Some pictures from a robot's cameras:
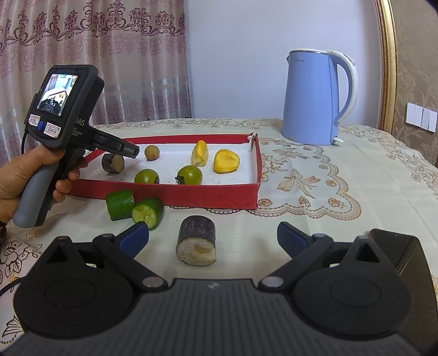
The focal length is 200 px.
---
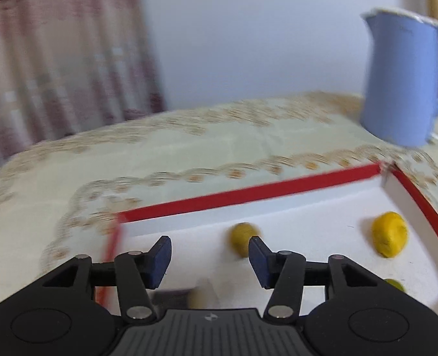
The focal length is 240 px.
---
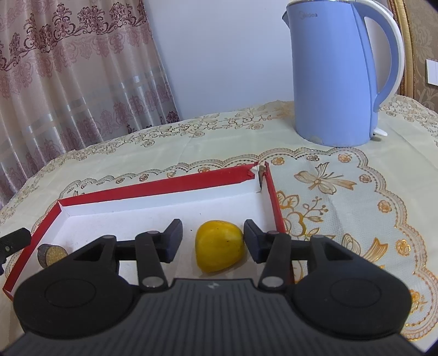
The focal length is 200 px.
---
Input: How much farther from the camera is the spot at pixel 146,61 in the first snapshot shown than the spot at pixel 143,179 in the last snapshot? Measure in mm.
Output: 784
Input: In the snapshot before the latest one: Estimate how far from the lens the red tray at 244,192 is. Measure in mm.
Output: 234
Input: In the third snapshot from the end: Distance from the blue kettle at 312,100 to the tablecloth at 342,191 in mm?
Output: 246
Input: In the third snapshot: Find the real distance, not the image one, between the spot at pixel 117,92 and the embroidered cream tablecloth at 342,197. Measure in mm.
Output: 1125
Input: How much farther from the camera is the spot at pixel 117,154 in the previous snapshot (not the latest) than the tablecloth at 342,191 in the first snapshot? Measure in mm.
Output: 144
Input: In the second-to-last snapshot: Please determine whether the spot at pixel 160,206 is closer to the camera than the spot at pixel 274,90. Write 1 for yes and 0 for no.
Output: 1
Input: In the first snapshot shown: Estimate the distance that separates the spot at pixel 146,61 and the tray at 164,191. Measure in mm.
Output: 1189
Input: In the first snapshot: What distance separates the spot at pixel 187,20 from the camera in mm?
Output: 1134
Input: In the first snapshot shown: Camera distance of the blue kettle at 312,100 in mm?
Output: 403
